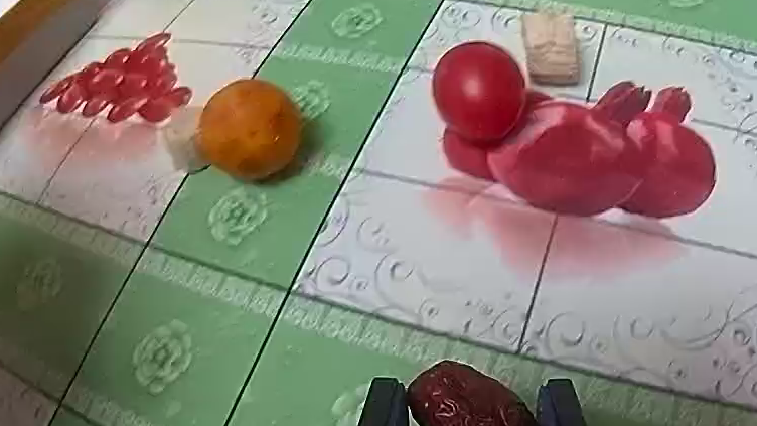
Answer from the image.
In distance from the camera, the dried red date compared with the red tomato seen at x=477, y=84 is closer.
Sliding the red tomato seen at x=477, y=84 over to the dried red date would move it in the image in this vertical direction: down.
